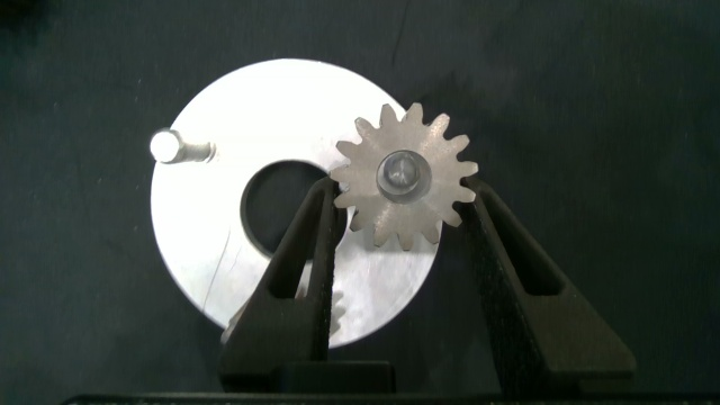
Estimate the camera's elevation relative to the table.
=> The camera is at 6.8 inches.
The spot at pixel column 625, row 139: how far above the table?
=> It's 0.0 inches up.
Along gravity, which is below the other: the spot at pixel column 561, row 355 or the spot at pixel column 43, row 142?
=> It's the spot at pixel column 43, row 142.
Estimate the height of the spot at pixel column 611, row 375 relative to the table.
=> It's 4.4 inches up.
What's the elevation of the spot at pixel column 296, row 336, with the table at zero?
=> Its height is 4.3 inches.
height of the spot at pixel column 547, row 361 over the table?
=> It's 4.4 inches up.
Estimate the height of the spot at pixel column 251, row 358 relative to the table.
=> Its height is 4.5 inches.
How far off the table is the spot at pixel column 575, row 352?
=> It's 4.3 inches up.
